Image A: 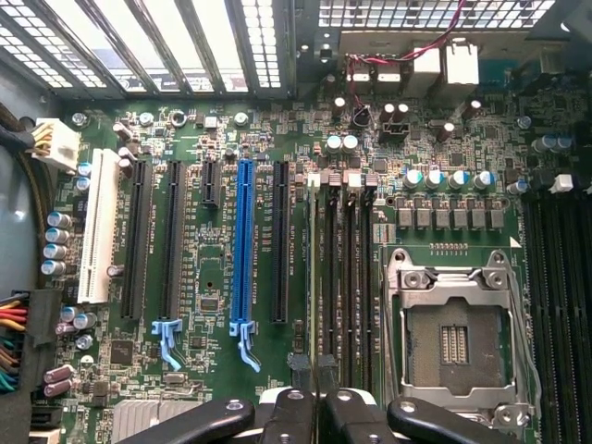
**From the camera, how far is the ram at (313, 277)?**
approx. 18.9 centimeters

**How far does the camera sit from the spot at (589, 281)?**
approx. 20.2 centimeters

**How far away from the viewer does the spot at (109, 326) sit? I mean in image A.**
approx. 20.4 centimeters

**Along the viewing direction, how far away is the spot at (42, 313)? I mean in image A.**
approx. 18.9 centimeters

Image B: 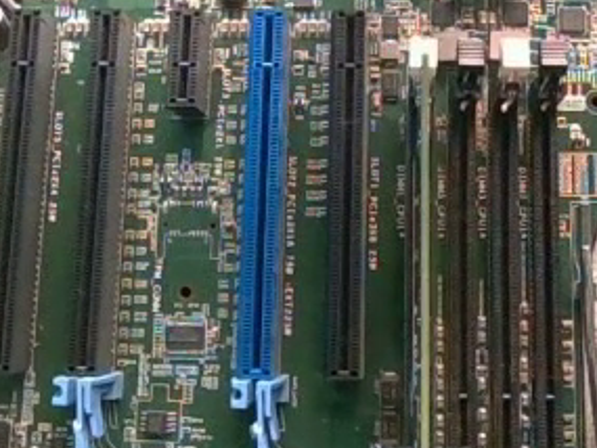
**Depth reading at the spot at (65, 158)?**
approx. 21.8 centimeters

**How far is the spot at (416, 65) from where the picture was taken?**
approx. 19.0 centimeters

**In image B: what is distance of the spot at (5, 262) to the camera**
approx. 21.0 centimeters

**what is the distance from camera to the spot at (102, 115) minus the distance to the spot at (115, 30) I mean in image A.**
approx. 5.8 centimeters

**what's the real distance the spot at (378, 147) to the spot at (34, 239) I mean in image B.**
approx. 8.9 centimeters

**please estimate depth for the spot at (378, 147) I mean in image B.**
approx. 20.9 centimeters

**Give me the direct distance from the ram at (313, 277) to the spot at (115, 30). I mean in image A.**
approx. 15.1 centimeters

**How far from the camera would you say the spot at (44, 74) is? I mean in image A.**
approx. 20.1 centimeters

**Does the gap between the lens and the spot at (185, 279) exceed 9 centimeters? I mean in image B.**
yes

